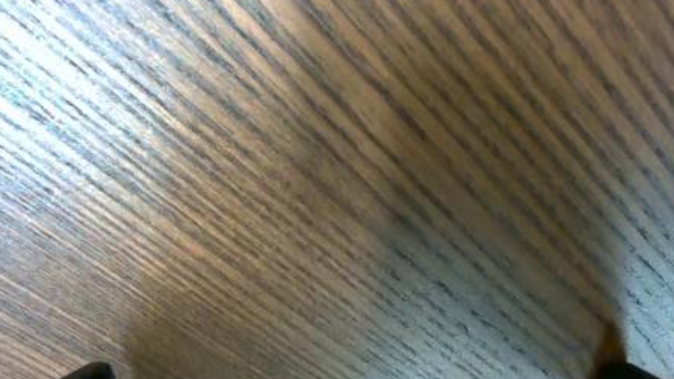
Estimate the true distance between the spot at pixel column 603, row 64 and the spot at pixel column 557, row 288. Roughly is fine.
39 mm
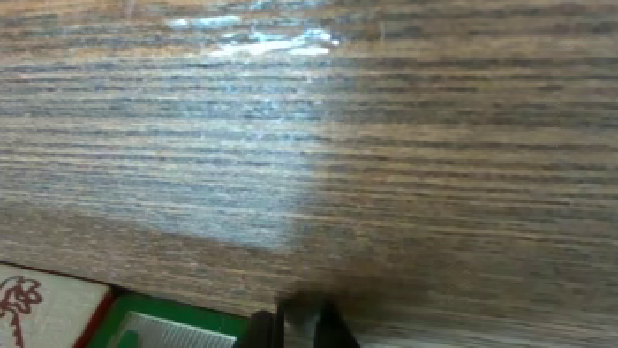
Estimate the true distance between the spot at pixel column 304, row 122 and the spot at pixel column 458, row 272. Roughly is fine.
30 mm
